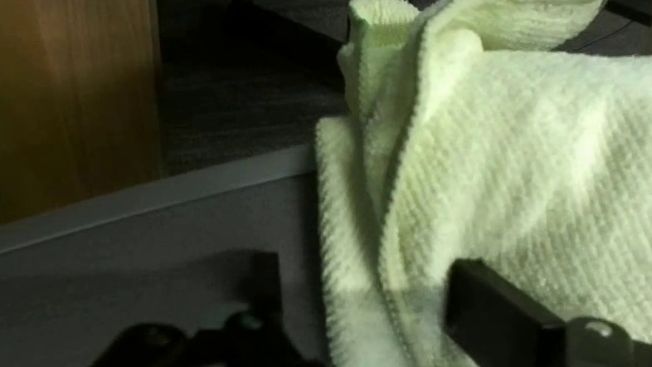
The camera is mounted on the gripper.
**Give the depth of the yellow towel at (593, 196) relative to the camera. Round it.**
15 centimeters

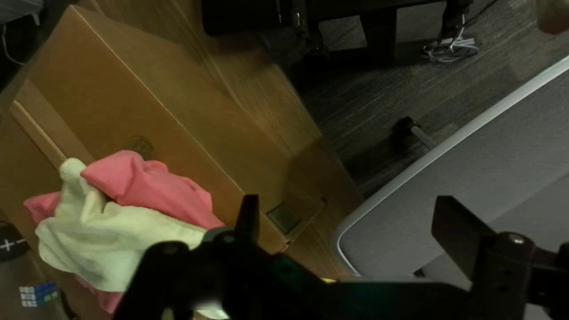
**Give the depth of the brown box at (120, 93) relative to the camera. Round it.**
45 centimeters

